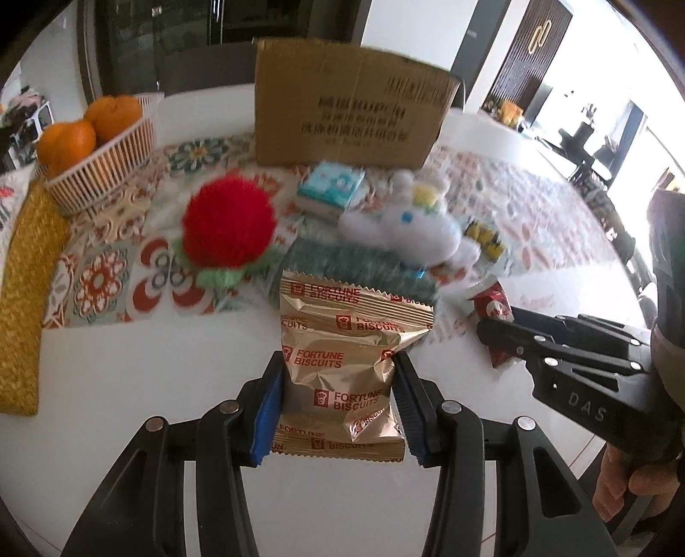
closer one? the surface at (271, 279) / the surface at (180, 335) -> surface at (180, 335)
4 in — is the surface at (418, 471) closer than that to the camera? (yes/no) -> no
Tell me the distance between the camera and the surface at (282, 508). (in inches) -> 5.3
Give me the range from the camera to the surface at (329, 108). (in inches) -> 9.3
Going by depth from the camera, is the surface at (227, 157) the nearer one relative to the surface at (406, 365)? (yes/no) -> no
